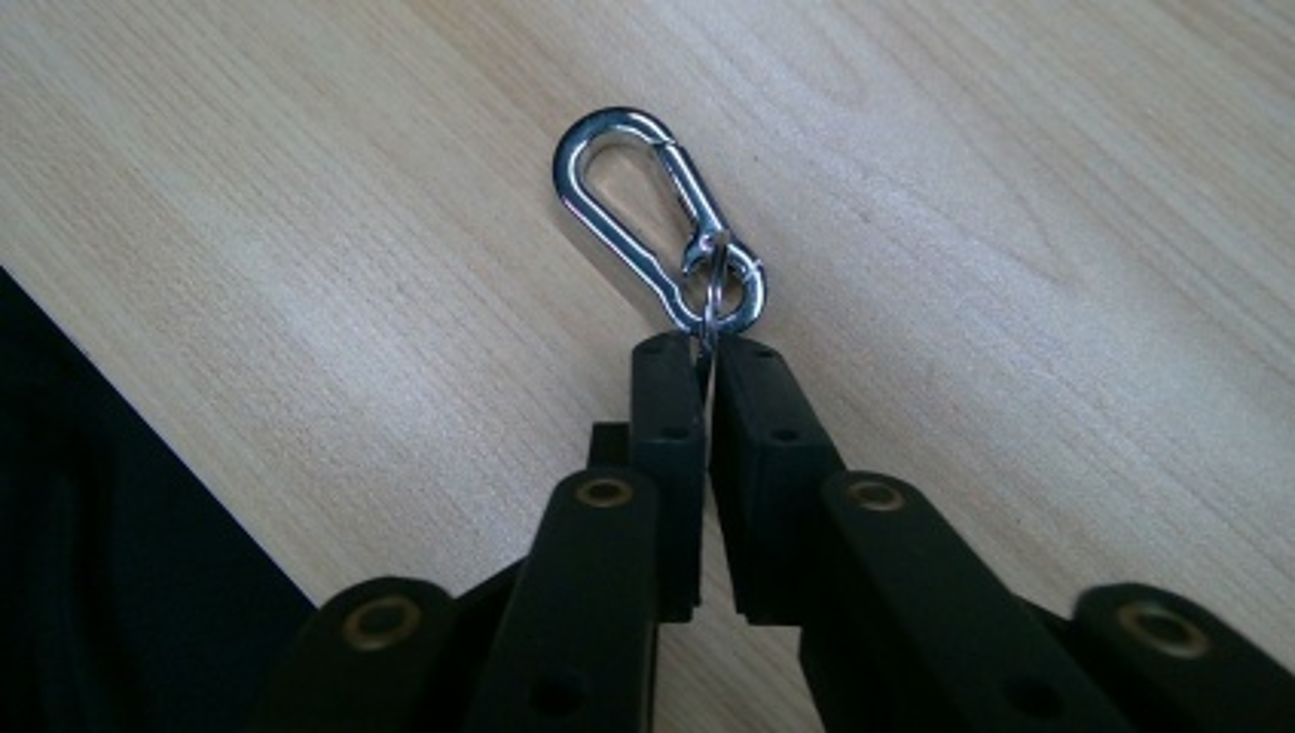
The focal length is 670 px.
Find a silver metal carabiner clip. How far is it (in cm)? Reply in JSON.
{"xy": [618, 126], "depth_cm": 12.2}
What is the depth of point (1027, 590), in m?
0.111
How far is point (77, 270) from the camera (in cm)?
12.8
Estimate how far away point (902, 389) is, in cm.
11.6
